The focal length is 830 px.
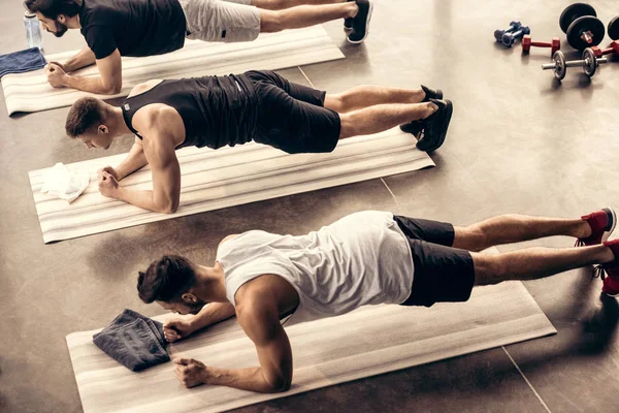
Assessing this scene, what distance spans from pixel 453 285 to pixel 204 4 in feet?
8.64

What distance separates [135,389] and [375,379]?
1.00 m

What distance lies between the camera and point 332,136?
4.41m

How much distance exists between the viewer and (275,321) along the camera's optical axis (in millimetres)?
3066

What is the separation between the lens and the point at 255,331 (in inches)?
120

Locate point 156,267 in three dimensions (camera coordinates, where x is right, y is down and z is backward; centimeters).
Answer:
(-57, 23, -310)

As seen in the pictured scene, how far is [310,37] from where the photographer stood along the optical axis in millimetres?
5836

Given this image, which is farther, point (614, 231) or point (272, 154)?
point (272, 154)

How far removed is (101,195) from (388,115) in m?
1.62

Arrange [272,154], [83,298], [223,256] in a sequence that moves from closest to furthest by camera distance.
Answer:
[223,256] → [83,298] → [272,154]

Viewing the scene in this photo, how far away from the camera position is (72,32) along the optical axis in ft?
20.0

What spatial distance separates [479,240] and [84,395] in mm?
1813

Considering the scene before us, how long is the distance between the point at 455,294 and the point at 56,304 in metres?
1.88

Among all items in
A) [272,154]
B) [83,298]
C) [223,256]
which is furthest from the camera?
[272,154]

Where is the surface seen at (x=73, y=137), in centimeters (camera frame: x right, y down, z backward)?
(-115, -33, -405)

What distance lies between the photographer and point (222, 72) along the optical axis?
549cm

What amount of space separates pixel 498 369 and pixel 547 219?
2.39ft

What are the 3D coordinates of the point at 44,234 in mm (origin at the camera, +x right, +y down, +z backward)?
(-1377, 148, -4332)

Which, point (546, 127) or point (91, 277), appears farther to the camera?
point (546, 127)

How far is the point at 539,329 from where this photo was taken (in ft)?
11.8

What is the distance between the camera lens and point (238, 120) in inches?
167

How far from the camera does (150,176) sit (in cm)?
465

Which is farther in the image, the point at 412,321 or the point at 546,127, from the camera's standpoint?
the point at 546,127
